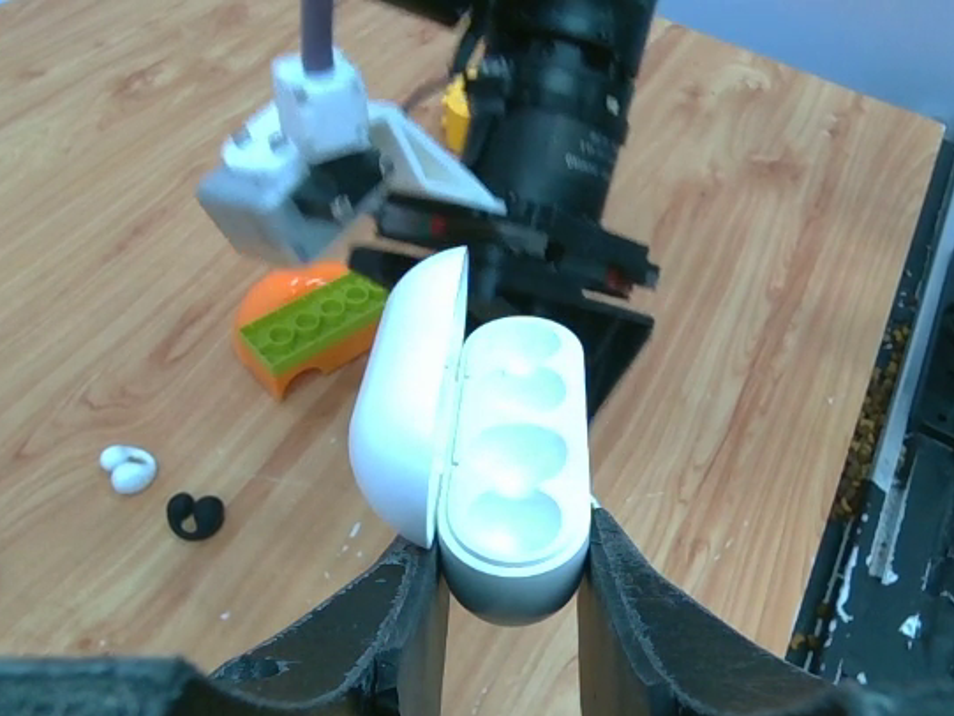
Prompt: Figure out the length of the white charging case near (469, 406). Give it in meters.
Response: 0.06

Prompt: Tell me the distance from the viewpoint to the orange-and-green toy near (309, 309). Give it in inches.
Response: 16

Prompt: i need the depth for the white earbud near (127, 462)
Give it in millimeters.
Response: 372

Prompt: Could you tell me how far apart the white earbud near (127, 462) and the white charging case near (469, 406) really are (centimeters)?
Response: 30

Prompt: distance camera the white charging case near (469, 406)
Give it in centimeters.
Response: 13

